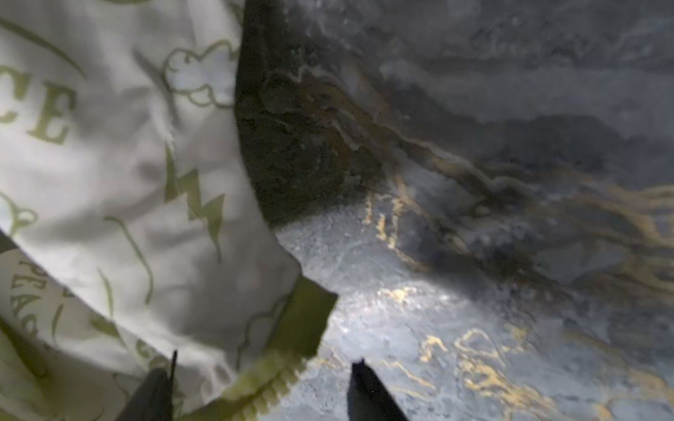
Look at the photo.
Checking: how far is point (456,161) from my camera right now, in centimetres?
About 10.3 centimetres
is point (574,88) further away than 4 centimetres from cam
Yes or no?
Yes
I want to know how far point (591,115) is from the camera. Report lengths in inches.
About 3.5 inches
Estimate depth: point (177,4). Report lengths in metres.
About 0.082 metres
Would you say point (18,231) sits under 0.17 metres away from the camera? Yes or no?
Yes
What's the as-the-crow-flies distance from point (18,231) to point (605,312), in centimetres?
About 13.1 centimetres
